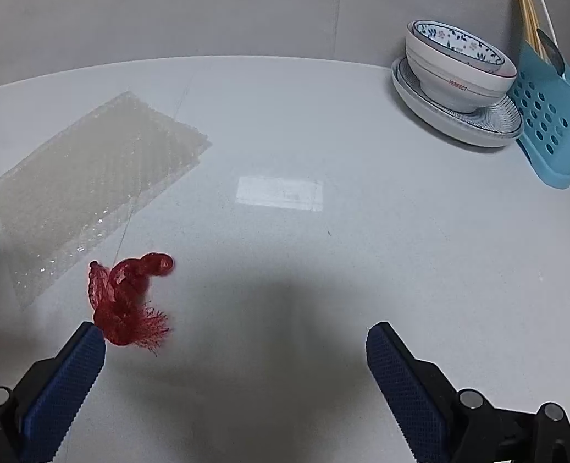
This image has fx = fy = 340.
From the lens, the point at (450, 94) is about 34.3cm away.
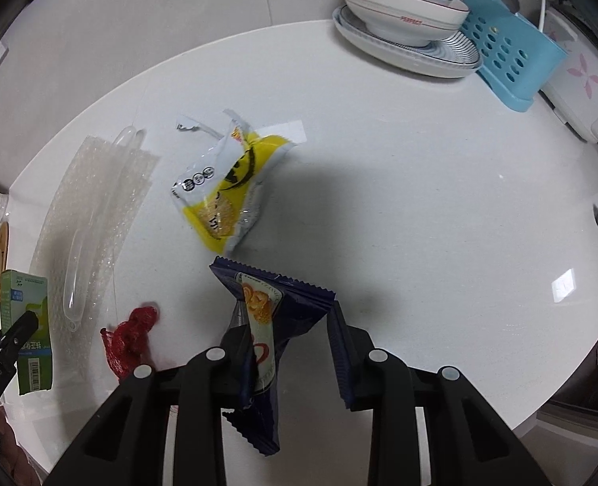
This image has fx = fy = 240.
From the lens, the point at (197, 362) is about 6.7cm away.
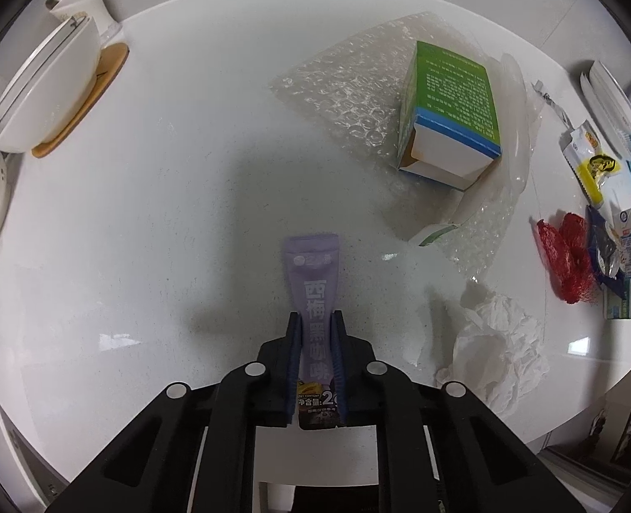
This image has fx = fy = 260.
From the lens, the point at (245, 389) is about 6.7cm away.
